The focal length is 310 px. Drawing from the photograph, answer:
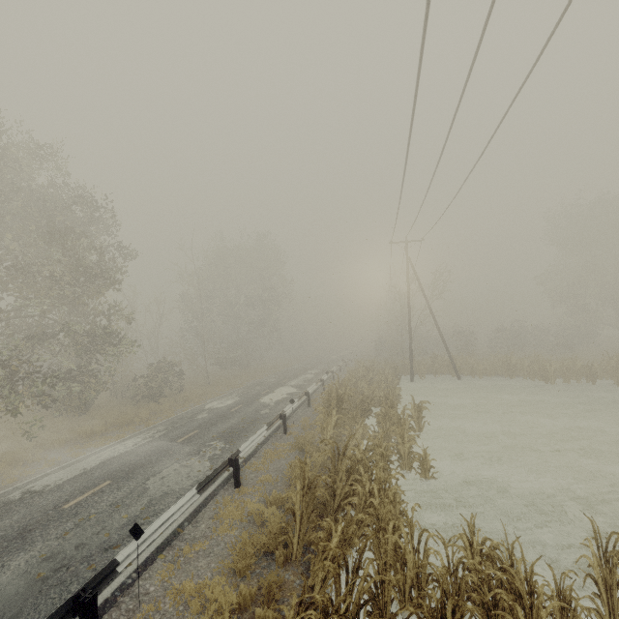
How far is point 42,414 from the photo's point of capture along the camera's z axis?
22047 millimetres

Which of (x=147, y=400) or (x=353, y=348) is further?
(x=353, y=348)

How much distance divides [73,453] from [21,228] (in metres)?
10.7

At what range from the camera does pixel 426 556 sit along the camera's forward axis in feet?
17.1

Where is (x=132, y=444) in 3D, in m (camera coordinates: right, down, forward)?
(-7.96, 6.05, 13.88)

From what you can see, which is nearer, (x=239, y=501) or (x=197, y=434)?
(x=239, y=501)

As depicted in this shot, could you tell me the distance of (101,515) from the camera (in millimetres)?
8062

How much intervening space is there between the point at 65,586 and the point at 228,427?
954cm

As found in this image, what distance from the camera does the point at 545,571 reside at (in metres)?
6.26

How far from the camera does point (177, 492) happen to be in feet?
29.9

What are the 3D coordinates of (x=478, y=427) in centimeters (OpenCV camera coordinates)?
(821, 571, 1505)

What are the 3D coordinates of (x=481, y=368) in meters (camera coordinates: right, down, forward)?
(13.98, 4.76, 25.20)

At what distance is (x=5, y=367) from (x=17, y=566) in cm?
915

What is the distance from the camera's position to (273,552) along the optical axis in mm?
6574

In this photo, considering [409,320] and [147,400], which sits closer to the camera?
[147,400]

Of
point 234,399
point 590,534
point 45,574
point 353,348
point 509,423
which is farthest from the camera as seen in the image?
point 353,348

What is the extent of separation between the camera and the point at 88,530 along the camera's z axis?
7477mm

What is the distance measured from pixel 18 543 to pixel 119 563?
3828mm

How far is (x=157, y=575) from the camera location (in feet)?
20.1

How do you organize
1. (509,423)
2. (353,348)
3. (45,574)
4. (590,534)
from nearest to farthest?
1. (45,574)
2. (590,534)
3. (509,423)
4. (353,348)

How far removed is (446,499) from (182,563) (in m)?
7.19

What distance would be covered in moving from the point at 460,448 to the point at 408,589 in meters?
8.80
